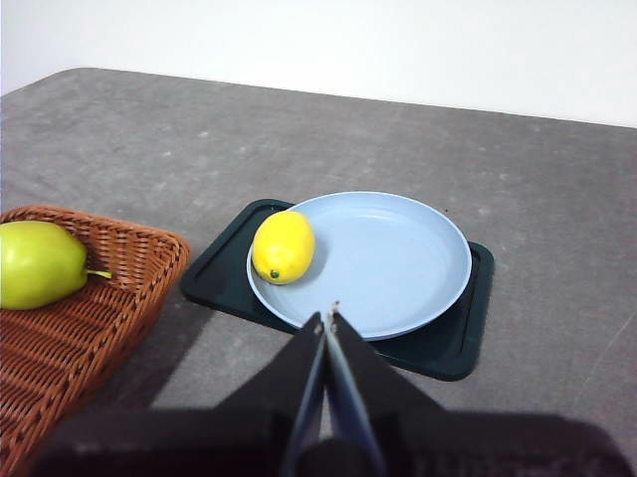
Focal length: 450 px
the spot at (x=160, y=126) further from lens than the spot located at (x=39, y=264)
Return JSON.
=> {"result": true}
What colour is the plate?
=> Light blue
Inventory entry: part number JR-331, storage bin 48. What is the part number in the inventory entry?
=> The part number is JR-331.
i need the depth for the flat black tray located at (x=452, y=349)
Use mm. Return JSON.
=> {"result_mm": 351}
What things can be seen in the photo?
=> A basket, two fruit-like objects, a plate, a tray, a table and a gripper
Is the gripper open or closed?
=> The gripper looks closed, with its finger tips together.
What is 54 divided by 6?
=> Nine
